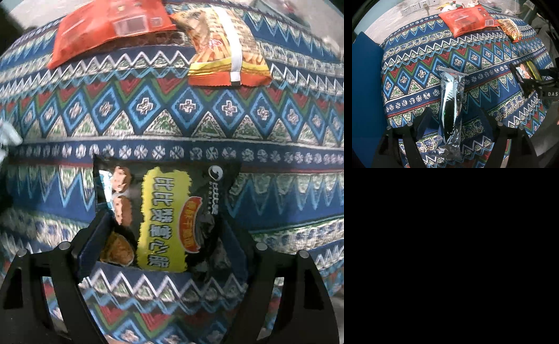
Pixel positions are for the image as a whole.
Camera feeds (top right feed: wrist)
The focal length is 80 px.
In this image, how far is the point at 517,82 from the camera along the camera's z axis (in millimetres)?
137

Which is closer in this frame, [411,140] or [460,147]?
[411,140]

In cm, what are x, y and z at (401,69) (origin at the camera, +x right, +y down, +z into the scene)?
(-10.1, -3.3, 12.4)

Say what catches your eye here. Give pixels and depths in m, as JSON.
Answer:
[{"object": "silver packet", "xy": [451, 103], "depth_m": 0.099}]

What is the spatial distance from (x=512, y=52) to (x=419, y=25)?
0.258m

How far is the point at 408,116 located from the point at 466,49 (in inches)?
6.47

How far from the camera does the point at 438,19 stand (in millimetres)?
153

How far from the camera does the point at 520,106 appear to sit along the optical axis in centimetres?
12.0

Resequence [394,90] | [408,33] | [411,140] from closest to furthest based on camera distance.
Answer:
[411,140] → [394,90] → [408,33]

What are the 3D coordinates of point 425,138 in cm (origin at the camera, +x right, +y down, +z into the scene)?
(-4.7, 8.2, 10.2)

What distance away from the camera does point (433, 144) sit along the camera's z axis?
0.101m

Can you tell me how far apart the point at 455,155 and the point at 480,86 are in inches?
4.65

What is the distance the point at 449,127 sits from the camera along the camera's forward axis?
92mm

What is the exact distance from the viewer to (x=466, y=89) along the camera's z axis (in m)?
0.133

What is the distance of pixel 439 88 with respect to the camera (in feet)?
0.422

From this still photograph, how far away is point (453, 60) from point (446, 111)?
0.306ft

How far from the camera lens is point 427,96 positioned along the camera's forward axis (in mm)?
122

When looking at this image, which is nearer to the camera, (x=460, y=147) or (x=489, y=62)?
(x=460, y=147)
